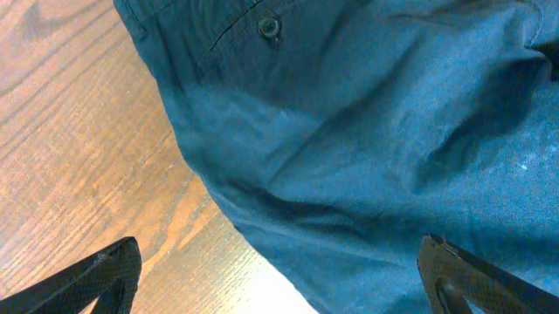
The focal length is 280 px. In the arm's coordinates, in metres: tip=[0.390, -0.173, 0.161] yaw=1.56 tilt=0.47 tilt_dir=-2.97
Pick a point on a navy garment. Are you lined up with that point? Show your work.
Navy garment: at (362, 109)
Where the gripper would land: (291, 207)
Gap right in the picture: about 0.046 m
Gap up in the picture: about 0.068 m
Picture right, in the arm's axes = (cos(yaw), sin(yaw)) = (cos(1.56), sin(1.56)) = (0.011, 1.000)
Picture up, in the arm's axes = (-sin(yaw), cos(yaw)) = (-1.000, 0.011)
Move = gap right * picture right + gap up * picture up = 0.046 * (0.011, 1.000) + 0.068 * (-1.000, 0.011) = (-0.067, 0.047) m
Target = tip + move = (0.390, -0.173) + (-0.067, 0.047) = (0.323, -0.126) m
Distance to move = sqrt((-0.067)^2 + 0.047^2) = 0.082 m
Lined up (within 0.02 m)? 0.082 >= 0.02, so no
